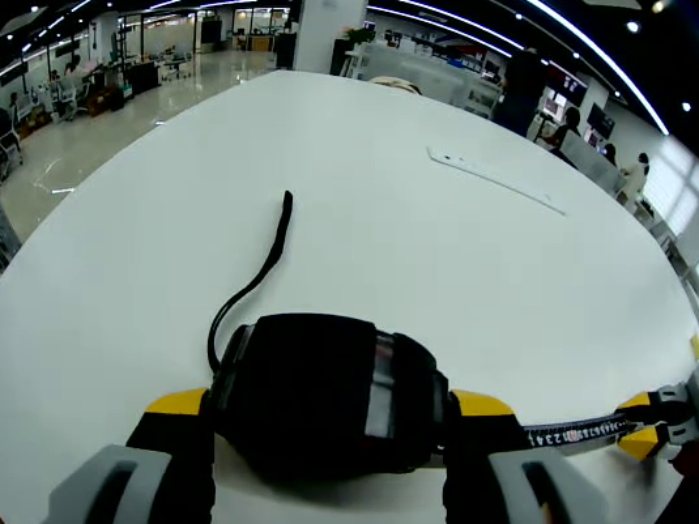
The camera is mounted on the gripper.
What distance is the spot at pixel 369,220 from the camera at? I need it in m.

That's 0.245m.

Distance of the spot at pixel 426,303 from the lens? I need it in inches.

Roughly 7.6in.

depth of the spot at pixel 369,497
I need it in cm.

Somewhere near 10.0cm.

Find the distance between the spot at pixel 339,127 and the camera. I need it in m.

About 0.401m from the camera.

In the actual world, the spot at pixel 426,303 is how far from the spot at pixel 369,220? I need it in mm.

I get 93mm.

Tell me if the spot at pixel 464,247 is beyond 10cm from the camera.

Yes.

